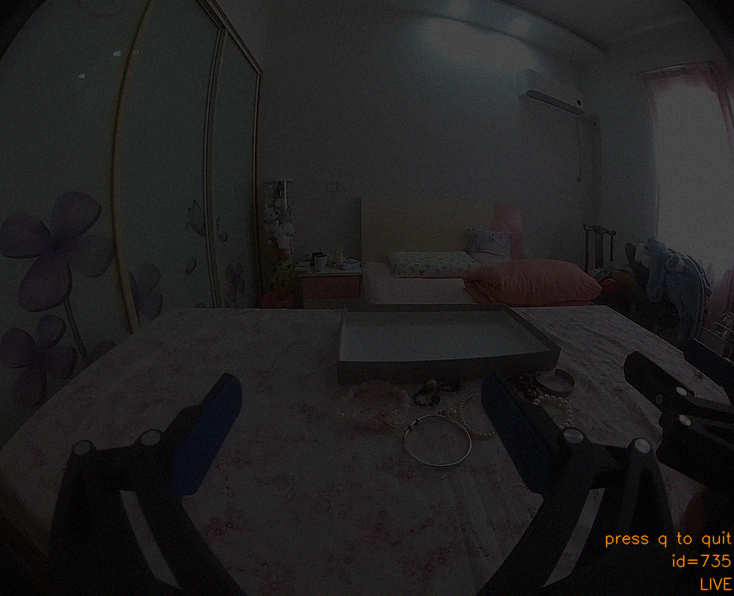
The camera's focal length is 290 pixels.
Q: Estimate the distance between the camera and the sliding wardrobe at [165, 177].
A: 97.2 centimeters
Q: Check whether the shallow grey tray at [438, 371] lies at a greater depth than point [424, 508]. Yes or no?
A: Yes
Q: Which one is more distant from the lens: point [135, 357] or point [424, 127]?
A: Point [424, 127]
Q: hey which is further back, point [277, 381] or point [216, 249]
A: Point [216, 249]
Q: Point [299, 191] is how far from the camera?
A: 222.8 centimeters
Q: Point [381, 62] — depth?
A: 191.4 centimeters
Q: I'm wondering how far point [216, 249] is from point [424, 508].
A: 166.8 centimeters
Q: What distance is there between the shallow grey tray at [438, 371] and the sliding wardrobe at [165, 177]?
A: 131.7 centimeters
